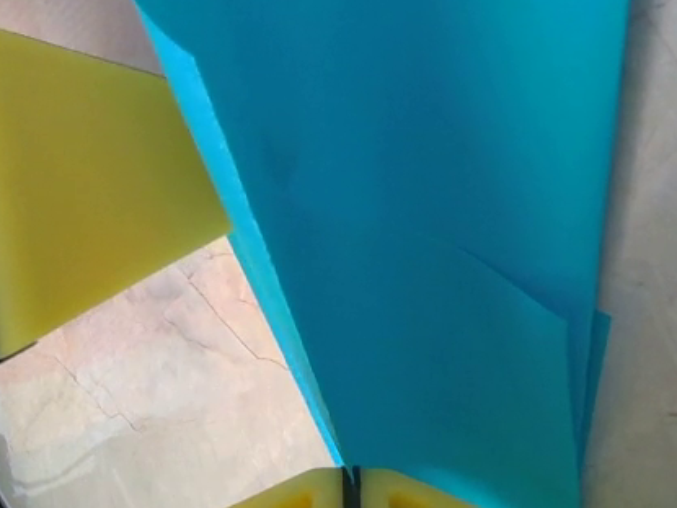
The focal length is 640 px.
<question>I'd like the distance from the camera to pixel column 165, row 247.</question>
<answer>Approx. 7.8 centimeters.</answer>
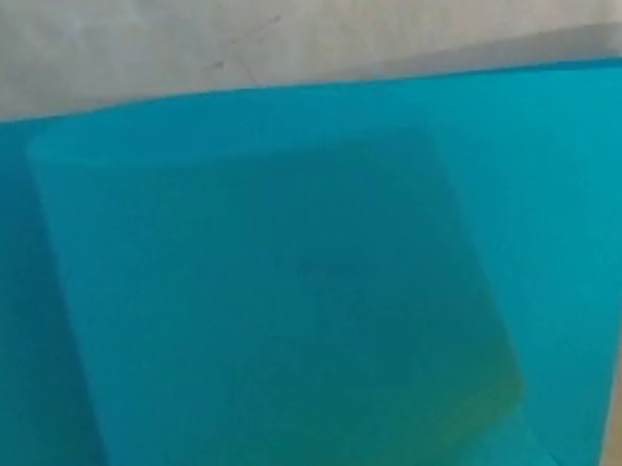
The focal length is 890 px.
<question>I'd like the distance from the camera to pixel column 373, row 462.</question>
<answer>Approx. 8.1 centimeters.</answer>
